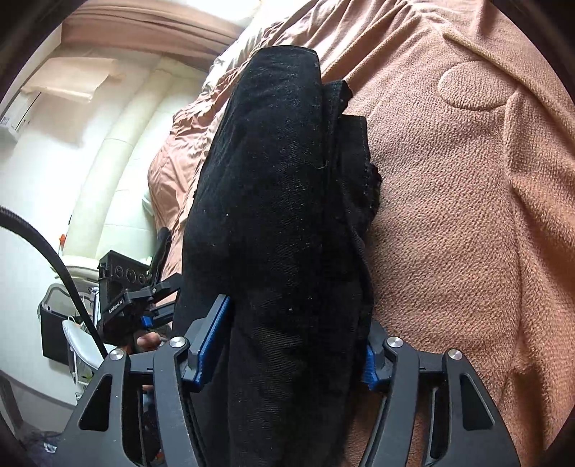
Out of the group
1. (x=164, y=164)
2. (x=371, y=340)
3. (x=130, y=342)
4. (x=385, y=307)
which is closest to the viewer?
(x=371, y=340)

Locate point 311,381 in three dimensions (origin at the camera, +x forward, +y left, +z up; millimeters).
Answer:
(94, -13, -65)

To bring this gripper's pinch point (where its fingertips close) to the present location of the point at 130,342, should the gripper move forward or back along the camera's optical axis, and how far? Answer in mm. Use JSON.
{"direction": "forward", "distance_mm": 56}

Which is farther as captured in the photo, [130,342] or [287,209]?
[130,342]

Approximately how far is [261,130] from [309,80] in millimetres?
49

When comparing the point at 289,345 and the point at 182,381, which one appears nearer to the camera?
the point at 182,381

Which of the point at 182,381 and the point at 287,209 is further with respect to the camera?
the point at 287,209

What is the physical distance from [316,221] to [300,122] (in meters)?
0.053

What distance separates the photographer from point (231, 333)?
107 millimetres

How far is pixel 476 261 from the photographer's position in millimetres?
83

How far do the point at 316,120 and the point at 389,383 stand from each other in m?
0.123

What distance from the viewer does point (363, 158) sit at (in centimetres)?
11.2

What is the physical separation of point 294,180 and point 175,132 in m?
1.489

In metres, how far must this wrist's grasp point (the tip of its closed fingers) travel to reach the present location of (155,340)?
0.165

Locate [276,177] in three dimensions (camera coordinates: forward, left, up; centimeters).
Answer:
(10.3, 0.3, 3.2)

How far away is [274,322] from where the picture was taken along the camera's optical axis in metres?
0.091

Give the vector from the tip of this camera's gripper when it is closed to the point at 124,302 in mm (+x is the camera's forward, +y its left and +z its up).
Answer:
(48, 157, -19)

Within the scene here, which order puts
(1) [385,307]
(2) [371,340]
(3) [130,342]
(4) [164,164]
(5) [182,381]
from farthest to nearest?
(4) [164,164] → (3) [130,342] → (1) [385,307] → (2) [371,340] → (5) [182,381]

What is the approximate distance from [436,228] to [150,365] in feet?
0.505

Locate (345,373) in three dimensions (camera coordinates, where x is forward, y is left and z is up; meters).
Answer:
(0.091, -0.029, -0.060)

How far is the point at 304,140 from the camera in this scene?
0.331ft

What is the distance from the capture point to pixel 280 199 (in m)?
0.101

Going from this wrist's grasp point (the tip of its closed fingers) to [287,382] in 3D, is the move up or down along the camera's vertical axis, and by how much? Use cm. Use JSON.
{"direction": "down", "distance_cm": 2.3}

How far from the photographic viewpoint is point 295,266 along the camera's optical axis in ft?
0.303

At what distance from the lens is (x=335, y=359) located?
0.304 feet

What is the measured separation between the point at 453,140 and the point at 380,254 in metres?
0.094

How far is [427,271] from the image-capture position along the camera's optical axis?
10.7cm
